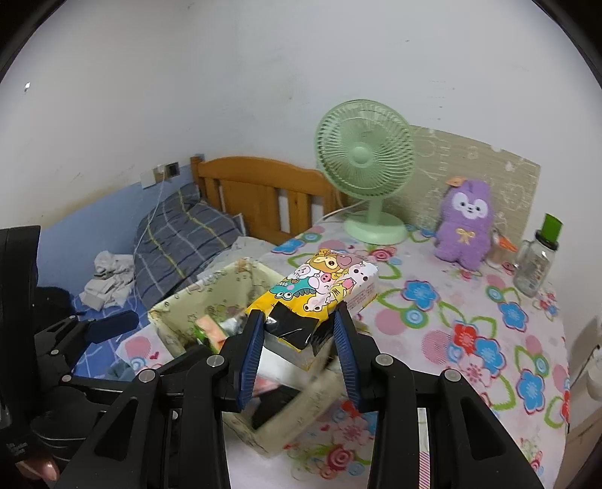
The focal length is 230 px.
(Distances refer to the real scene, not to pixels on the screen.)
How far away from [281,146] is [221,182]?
465mm

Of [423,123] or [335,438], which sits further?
[423,123]

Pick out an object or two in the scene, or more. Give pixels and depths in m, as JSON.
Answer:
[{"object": "yellow cartoon tissue pack", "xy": [320, 290], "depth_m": 0.133}]

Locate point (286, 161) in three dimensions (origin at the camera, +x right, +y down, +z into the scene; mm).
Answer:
(-49, -361, 815)

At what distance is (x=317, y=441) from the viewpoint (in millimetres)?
190

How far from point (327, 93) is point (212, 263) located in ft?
2.319

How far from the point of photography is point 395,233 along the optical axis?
53.7 cm

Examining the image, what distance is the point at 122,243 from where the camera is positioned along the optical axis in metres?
1.009

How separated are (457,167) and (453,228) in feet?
0.591

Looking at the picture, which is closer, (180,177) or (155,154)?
(155,154)

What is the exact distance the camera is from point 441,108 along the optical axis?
41.3 centimetres

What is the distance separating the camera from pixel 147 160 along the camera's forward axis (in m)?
0.999

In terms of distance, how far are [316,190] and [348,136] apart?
0.350 metres

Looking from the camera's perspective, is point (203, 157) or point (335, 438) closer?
point (335, 438)

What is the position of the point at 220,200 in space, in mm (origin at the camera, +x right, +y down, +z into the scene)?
(-427, -312, 1185)

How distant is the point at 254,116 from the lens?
31.43 inches

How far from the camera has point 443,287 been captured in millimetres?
390

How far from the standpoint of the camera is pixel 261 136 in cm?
82.9
